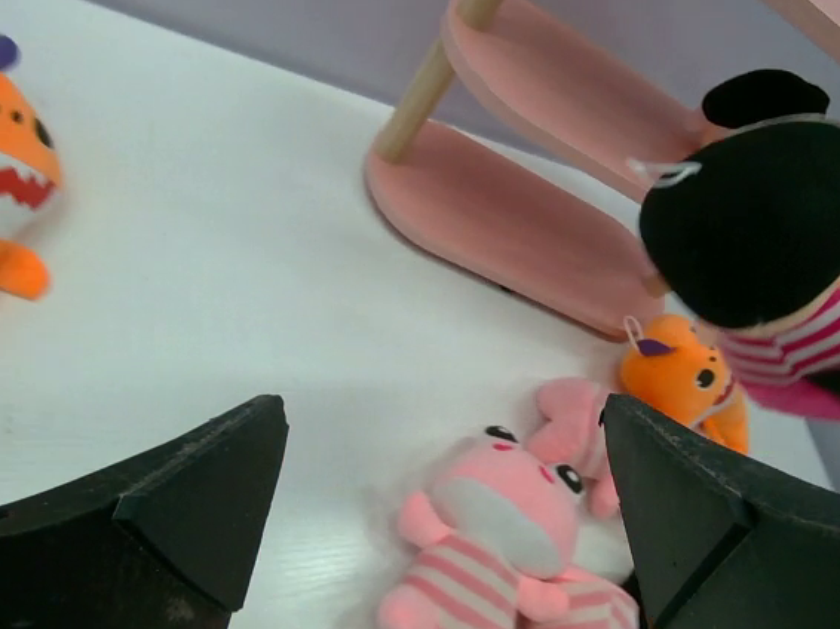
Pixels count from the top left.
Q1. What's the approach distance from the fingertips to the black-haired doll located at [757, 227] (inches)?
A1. 5.3 inches in the pointing direction.

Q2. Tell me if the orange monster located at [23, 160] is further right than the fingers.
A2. No.

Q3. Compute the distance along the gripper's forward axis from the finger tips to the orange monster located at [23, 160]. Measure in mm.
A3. I'd say 232 millimeters.

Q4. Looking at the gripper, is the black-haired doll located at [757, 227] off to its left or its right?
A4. For the black-haired doll located at [757, 227], it's right.

